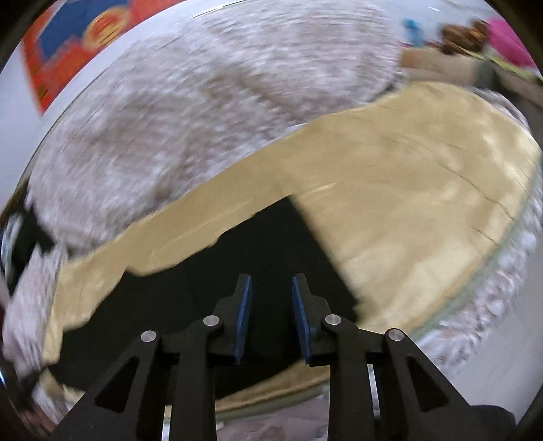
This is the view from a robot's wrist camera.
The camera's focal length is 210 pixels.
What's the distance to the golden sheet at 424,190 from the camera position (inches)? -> 7.8 inches.
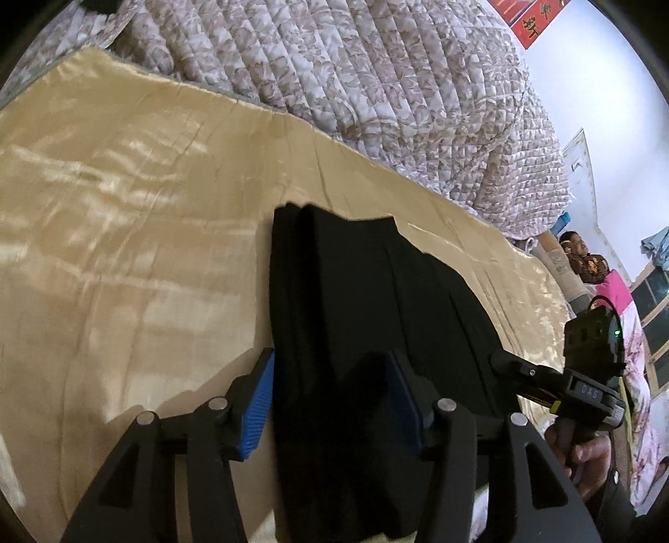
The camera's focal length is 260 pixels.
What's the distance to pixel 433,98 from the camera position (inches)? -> 13.6 inches.
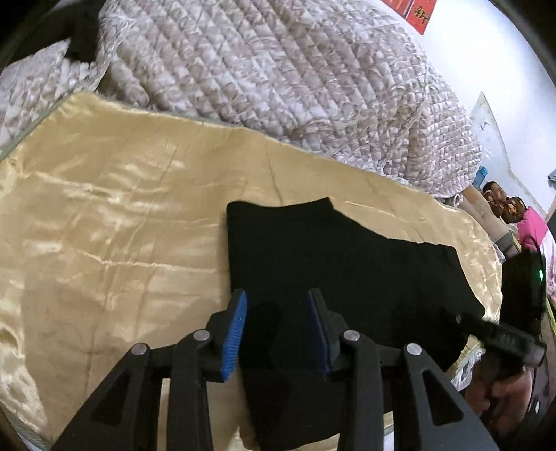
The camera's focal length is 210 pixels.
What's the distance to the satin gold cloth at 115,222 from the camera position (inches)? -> 5.9 inches.
